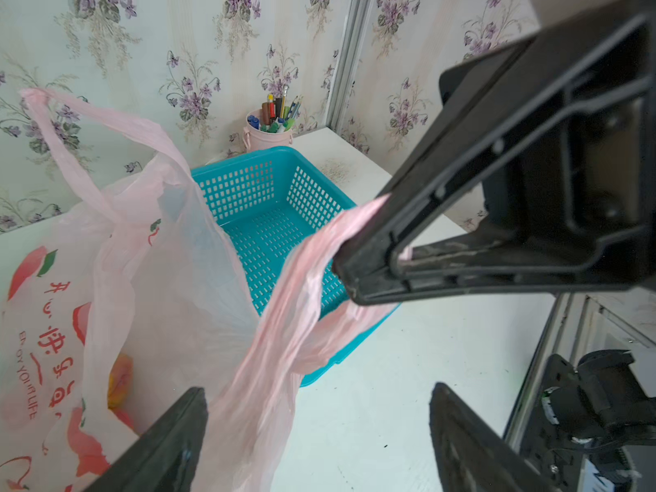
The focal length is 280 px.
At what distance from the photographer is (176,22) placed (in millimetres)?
447

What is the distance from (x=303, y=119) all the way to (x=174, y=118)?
373 millimetres

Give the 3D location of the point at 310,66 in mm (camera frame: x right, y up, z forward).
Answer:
(-45, 436, 711)

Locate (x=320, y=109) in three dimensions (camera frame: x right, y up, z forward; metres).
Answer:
(-0.026, 0.387, 0.829)

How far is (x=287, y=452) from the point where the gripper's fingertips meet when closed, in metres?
0.30

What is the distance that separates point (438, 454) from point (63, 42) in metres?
0.58

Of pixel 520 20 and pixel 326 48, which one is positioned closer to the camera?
pixel 520 20

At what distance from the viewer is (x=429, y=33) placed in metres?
0.63

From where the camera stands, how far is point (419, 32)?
0.64 m

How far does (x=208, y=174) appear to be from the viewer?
0.44 metres

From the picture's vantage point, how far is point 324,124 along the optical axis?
884 mm

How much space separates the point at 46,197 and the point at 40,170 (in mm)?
45

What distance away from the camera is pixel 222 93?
582mm

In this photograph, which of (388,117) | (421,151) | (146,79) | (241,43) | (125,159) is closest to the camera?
(421,151)

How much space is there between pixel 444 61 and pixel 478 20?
88 mm

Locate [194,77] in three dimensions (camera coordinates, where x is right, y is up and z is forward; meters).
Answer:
(-0.258, 0.304, 0.520)

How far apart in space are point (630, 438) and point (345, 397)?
1.133 feet

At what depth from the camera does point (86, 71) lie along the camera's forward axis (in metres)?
0.40

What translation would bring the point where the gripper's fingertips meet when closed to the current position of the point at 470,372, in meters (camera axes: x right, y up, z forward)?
(0.232, -0.142, 0.361)

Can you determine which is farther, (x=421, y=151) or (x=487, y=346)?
(x=487, y=346)

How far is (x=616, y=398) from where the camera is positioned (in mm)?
355

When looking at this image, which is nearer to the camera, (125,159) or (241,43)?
(125,159)

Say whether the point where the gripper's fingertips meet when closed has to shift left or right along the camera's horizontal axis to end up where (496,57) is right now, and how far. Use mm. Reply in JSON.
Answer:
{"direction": "right", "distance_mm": 53}

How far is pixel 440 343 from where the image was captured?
476 mm

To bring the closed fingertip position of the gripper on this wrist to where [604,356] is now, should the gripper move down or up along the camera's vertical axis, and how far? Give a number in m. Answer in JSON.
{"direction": "down", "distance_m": 0.088}

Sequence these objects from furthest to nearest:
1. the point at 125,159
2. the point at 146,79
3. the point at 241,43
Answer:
the point at 241,43, the point at 125,159, the point at 146,79

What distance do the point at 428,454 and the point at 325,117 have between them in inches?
32.32
